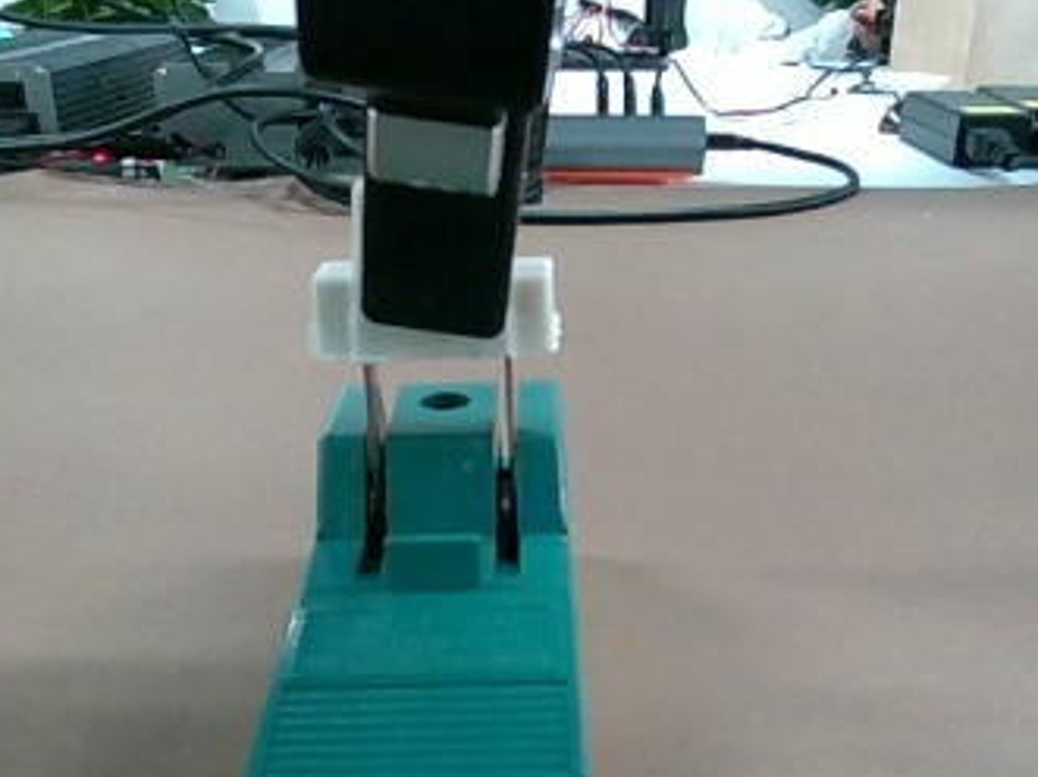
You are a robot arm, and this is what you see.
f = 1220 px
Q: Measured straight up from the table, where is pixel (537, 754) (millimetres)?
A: It's 28 millimeters up.
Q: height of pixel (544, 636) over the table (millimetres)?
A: It's 30 millimeters up.
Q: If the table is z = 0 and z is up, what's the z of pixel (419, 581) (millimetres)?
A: Its height is 31 millimeters.
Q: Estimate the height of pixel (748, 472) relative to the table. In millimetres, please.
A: It's 0 millimeters up.
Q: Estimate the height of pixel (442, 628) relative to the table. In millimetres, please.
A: Its height is 29 millimeters.
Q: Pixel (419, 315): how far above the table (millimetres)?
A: It's 72 millimeters up.
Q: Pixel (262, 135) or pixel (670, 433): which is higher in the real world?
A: It's pixel (262, 135).
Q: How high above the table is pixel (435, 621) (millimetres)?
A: It's 30 millimeters up.
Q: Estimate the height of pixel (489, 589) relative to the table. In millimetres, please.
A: It's 30 millimeters up.
